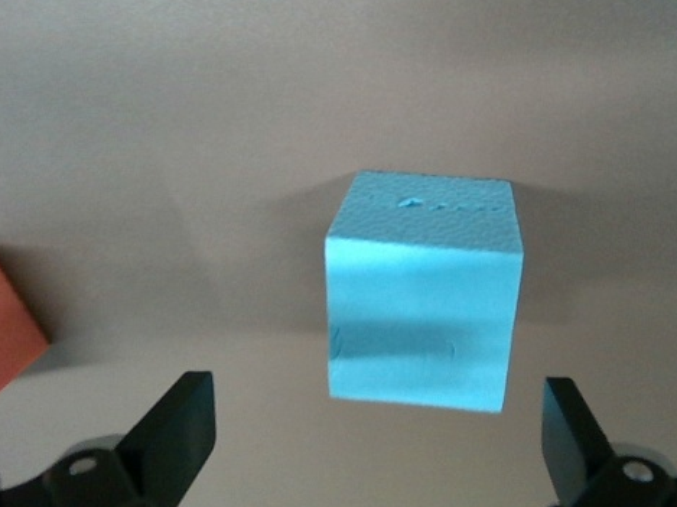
What's the minimum gripper opening that fits around the loose light blue cube, in cm? No need to be exact.
Answer: 6
